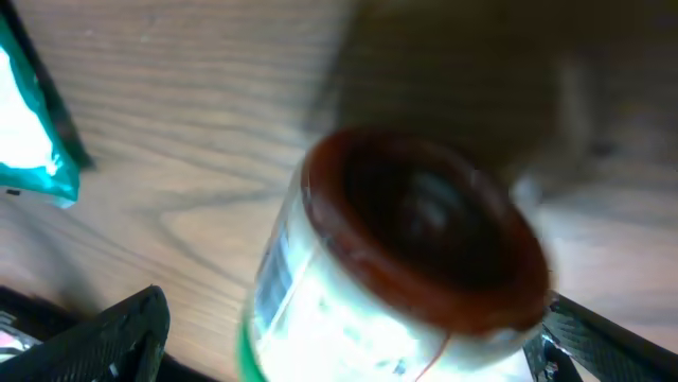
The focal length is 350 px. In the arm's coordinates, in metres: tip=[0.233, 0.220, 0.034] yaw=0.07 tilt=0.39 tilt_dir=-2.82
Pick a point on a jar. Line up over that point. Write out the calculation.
Jar: at (398, 297)
Spot straight below the gripper: (382, 222)
Offset right in the picture: about 0.019 m
Offset up in the picture: about 0.025 m, after correcting for the viewing angle (in raw pixels, the point is below the landing spot)
Picture right, in the arm's axes = (cos(yaw), sin(yaw)) = (cos(0.07), sin(0.07)) = (0.998, 0.070)
Picture up, in the arm's axes = (-sin(yaw), cos(yaw)) = (-0.070, 0.998)
Move = offset right * picture right + offset up * picture up = 0.019 * (0.998, 0.070) + 0.025 * (-0.070, 0.998) = (0.017, 0.026) m
Target = tip + move = (0.233, 0.220) + (0.017, 0.026) = (0.250, 0.246) m
Distance to move = sqrt(0.017^2 + 0.026^2) = 0.031 m
Lined up before moving (within 0.02 m)? 0.031 >= 0.02, so no
